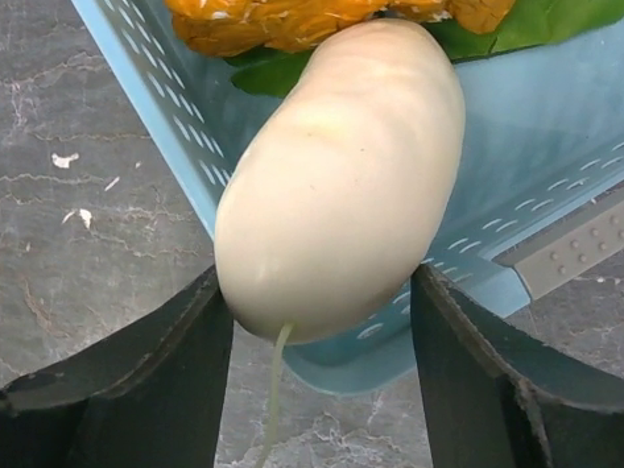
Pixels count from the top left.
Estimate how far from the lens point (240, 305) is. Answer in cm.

Roughly 12 cm

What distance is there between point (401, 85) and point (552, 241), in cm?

Roughly 6 cm

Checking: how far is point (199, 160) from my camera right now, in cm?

Roughly 17 cm

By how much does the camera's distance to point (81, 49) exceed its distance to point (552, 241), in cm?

Roughly 8 cm

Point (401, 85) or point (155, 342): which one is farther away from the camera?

Point (401, 85)

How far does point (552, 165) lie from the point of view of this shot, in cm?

Roughly 23 cm

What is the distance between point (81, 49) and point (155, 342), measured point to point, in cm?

Roughly 18 cm

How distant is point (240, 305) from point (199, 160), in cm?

Roughly 6 cm

